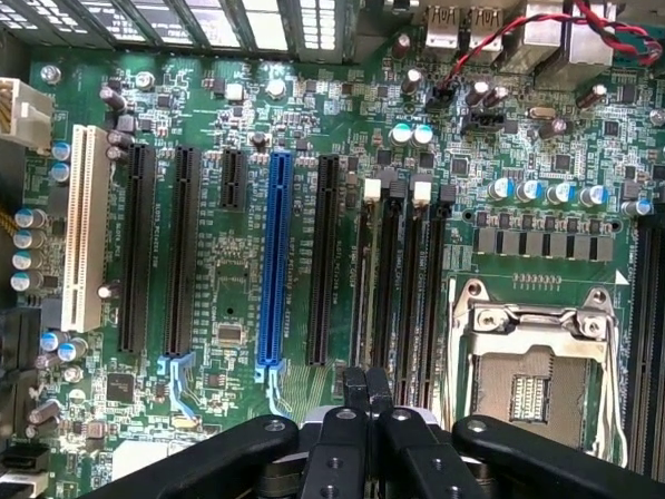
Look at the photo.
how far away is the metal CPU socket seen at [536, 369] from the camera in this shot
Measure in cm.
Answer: ~19.1 centimetres
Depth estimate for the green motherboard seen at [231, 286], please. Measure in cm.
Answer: ~19.3 centimetres
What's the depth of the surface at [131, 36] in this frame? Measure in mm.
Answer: ~183 millimetres
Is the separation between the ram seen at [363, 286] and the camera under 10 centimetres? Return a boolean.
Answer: false
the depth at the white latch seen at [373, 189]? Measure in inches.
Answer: ~6.9 inches
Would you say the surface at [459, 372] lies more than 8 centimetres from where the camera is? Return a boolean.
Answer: true
